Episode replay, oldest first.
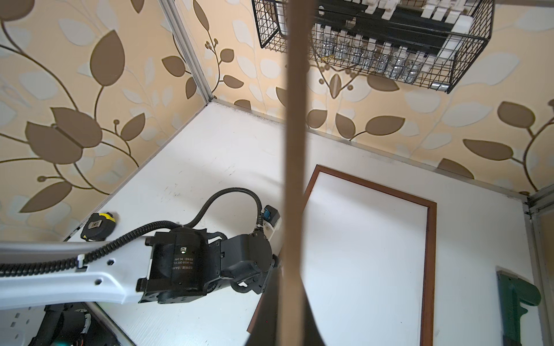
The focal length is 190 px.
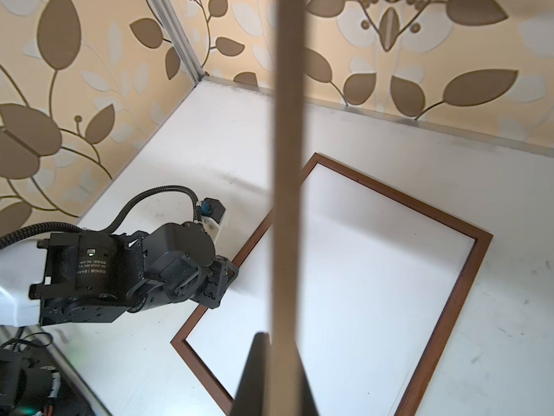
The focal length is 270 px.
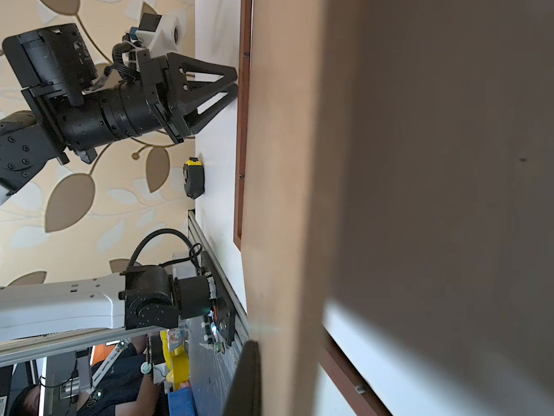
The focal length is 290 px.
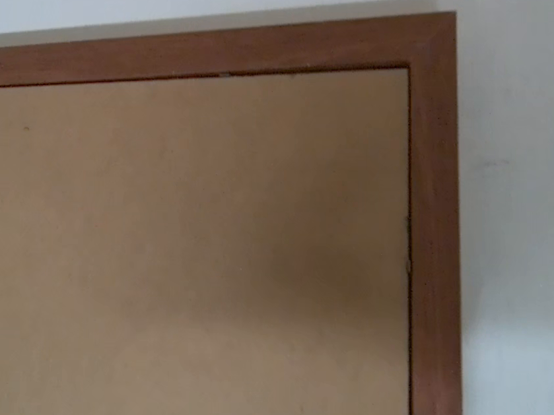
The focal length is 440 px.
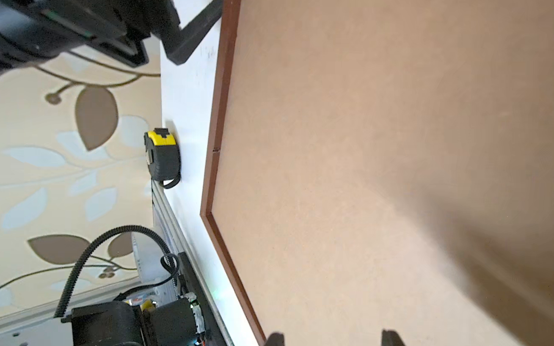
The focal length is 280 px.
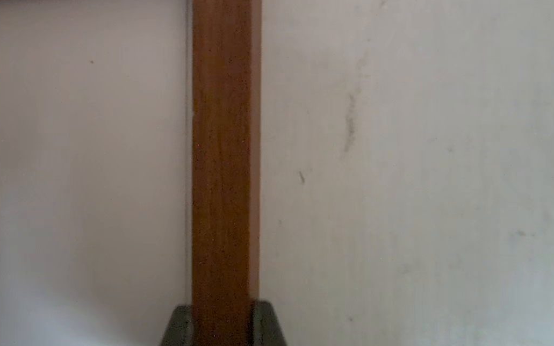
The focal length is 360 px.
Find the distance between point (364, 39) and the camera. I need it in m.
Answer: 0.093
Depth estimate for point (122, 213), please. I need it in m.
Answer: 0.106
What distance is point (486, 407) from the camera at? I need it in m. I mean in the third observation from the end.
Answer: 0.150
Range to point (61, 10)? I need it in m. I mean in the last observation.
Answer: 0.097
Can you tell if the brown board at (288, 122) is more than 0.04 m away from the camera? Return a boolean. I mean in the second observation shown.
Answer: true
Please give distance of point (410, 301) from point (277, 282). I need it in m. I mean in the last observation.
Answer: 0.033
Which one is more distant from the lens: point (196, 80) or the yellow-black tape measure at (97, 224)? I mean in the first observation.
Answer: point (196, 80)
